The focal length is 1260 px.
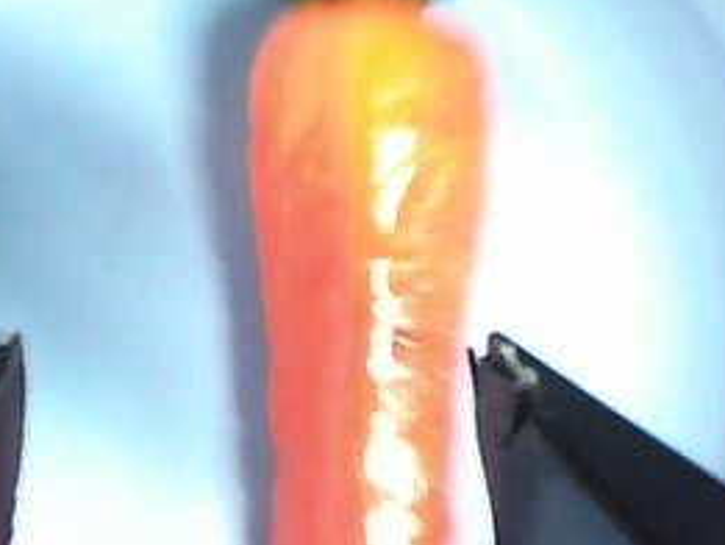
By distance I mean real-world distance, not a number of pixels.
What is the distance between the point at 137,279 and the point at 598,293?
0.318ft

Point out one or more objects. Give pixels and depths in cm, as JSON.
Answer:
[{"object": "carrot", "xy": [368, 290], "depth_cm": 21.6}]

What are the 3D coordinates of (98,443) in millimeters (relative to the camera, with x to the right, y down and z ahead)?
(-50, 33, 243)

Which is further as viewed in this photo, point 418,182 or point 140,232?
point 140,232

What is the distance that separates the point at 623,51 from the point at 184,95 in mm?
98

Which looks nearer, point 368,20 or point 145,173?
point 368,20

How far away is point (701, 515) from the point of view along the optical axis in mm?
97

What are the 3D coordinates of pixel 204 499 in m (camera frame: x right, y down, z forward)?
(-0.031, 0.043, 0.248)

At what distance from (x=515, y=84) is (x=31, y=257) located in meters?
0.11

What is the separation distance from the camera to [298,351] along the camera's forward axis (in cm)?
22.2

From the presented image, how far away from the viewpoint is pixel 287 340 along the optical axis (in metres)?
0.22

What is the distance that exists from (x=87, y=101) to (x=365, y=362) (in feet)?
0.26

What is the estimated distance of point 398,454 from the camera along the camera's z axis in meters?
0.22

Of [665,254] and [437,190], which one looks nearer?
[437,190]

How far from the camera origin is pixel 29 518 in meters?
0.24

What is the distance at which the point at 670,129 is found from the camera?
28.2cm

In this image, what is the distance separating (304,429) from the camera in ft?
0.73

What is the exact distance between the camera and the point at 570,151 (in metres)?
0.28
